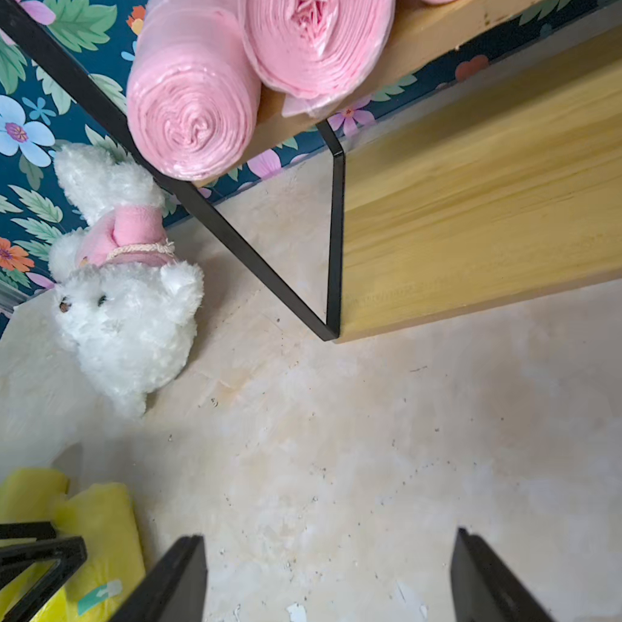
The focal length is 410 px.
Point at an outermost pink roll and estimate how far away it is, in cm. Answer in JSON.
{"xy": [194, 83], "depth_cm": 13.4}
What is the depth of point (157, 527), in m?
0.332
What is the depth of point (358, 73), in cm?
13.5
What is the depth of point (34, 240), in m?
0.650
